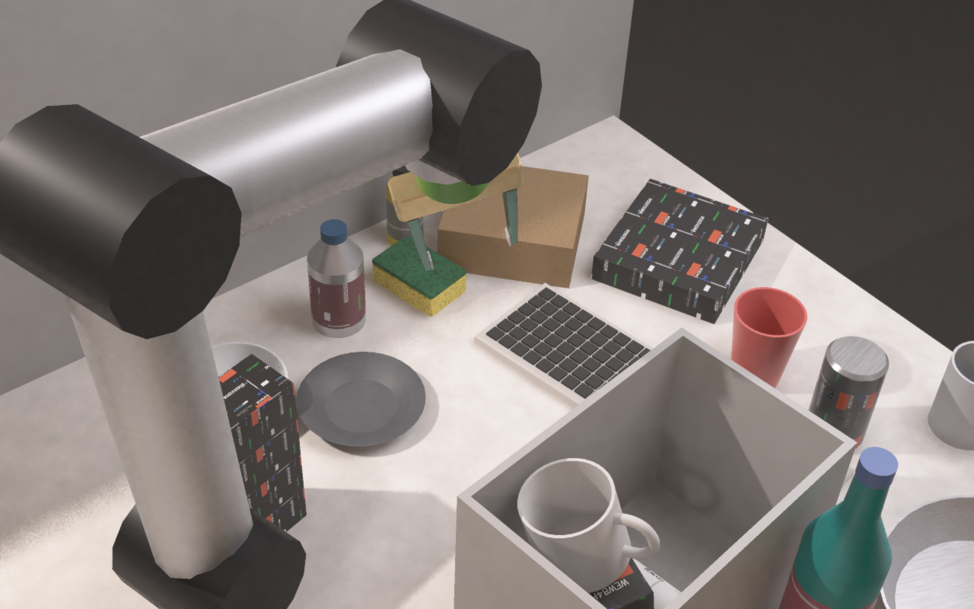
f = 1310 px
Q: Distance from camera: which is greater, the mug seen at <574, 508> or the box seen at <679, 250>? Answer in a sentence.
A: Measured from the camera, the farther of the mug seen at <574, 508> and the box seen at <679, 250> is the box.
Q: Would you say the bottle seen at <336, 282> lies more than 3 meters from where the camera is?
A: no
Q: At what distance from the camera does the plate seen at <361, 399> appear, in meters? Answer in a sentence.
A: Seen from the camera, the plate seen at <361, 399> lies at a depth of 1.47 meters.
